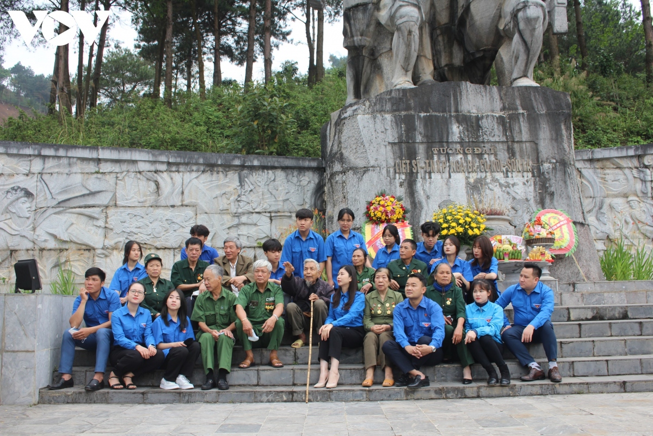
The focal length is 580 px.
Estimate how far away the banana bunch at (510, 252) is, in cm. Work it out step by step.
Endpoints: (494, 252), (522, 251)
Real span ~ 35.7 cm
Span in the image = sqrt((522 - 494)**2 + (252 - 251)**2) = 28 px
Depth = focal length * real span / span in the image = 580 * 35.7 / 28 = 739.5 cm
